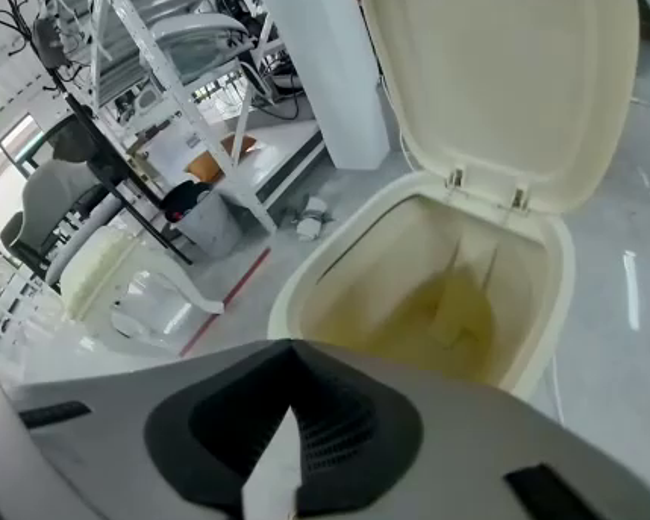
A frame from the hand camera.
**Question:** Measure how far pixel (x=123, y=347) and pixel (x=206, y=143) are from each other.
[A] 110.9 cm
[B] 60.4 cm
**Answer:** [B]

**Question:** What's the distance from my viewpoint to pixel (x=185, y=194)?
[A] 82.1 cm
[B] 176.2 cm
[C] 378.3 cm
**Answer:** [A]

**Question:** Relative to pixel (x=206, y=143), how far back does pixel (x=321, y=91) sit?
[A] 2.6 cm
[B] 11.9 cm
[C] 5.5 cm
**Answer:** [B]

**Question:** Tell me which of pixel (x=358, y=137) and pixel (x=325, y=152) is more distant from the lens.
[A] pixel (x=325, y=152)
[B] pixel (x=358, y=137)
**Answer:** [A]

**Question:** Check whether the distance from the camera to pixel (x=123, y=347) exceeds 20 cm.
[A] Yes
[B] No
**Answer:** [A]

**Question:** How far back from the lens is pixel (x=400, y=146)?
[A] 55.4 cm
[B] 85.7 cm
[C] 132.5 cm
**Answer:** [B]

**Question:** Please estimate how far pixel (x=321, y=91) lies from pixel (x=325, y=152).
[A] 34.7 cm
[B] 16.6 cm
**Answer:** [A]

